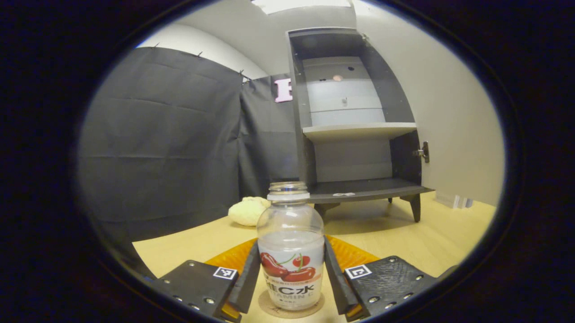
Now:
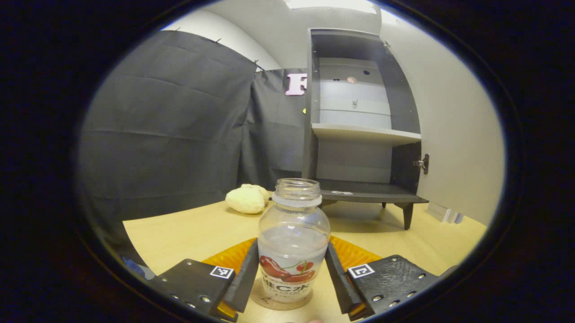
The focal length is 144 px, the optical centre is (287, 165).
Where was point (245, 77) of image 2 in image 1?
[233, 89]
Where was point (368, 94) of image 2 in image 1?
[356, 90]
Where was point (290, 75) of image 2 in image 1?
[277, 82]
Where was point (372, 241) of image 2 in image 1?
[383, 239]
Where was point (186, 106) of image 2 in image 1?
[178, 125]
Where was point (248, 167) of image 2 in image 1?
[249, 179]
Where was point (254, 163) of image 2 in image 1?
[254, 175]
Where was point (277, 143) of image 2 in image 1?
[274, 152]
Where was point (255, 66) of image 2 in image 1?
[241, 76]
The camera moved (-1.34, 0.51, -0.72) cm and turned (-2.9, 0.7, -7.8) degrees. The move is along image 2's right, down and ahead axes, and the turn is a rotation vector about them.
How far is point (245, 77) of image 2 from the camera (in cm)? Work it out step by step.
Same point in image 1: (233, 89)
Lens distortion: too large to triangulate
Depth by eye ≈ 88.3 cm
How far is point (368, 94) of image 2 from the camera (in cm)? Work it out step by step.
Same point in image 1: (356, 90)
Lens distortion: too large to triangulate
Depth by eye ≈ 45.3 cm
